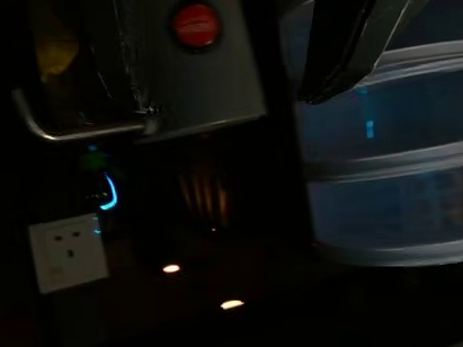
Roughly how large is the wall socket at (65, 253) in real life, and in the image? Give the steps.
Actual size ≈ 8.0 cm
Edge pixels: (34, 260), (103, 246)
Size in the image = √((103 - 34)² + (260 - 246)²) = 70 px
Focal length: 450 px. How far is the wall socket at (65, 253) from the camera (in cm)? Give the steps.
Distance from the camera = focal length · actual size / size in the image = 450 · 8.0 / 70 = 51.4 cm
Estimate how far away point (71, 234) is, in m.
0.531
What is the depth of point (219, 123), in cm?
37.4
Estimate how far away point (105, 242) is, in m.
0.542
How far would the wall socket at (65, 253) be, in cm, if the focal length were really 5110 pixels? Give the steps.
Distance from the camera = focal length · actual size / size in the image = 5110 · 8.0 / 70 = 584.0 cm
